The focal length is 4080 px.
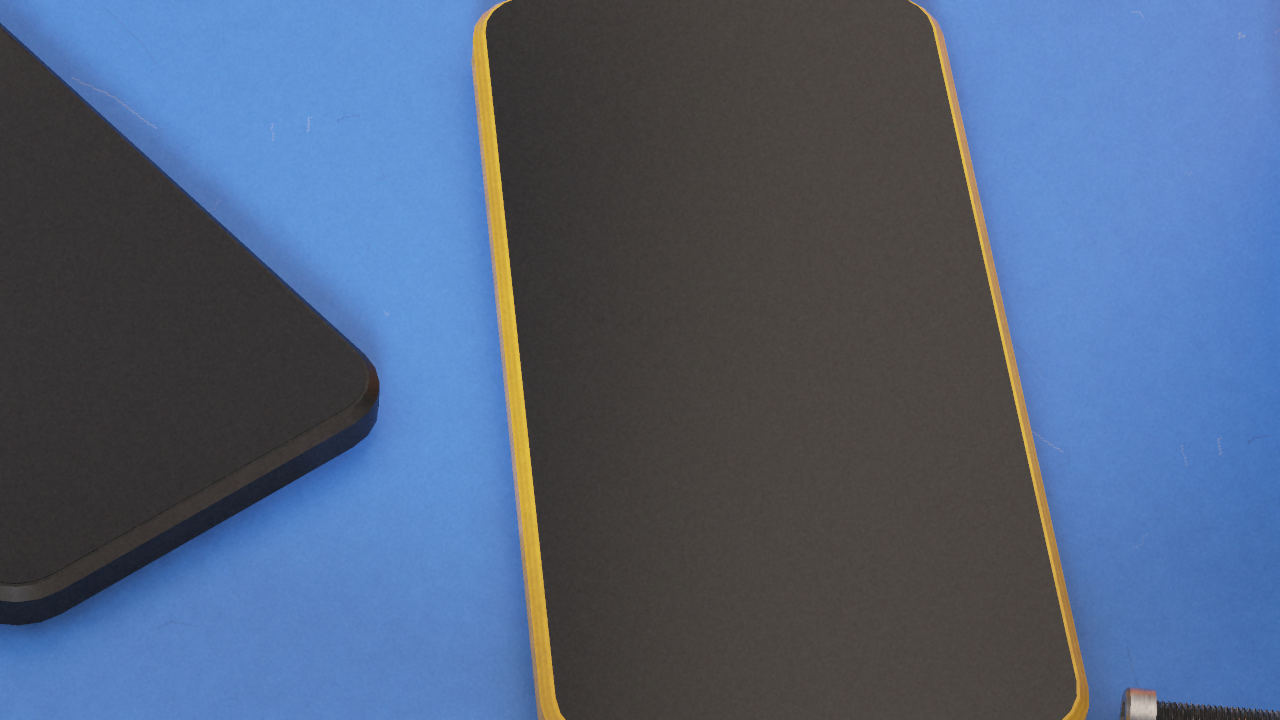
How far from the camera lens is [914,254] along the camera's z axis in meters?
0.628

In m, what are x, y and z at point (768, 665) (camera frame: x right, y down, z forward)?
(0.018, 0.043, 0.569)

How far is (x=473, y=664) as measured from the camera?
1.889ft

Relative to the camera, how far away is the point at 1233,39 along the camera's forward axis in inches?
26.84

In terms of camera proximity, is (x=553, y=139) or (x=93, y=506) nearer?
(x=93, y=506)

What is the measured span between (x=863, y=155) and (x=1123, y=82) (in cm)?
5.5

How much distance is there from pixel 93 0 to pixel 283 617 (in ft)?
0.447

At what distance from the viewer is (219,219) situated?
635 millimetres

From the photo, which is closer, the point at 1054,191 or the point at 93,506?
the point at 93,506

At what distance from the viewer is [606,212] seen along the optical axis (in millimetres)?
630

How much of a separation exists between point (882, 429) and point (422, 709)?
83 millimetres

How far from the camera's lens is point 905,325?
2.026 feet

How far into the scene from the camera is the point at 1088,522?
60.3cm

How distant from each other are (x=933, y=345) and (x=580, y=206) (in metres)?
0.060

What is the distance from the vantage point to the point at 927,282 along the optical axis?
24.58 inches

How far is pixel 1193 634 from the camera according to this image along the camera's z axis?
589mm

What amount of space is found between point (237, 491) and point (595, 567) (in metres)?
0.053

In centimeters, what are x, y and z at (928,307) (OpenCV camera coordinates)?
(4.4, -0.8, 62.1)

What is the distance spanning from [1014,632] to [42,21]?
0.198 m

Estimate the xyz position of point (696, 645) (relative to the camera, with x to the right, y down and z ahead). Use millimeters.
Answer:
(8, 40, 570)
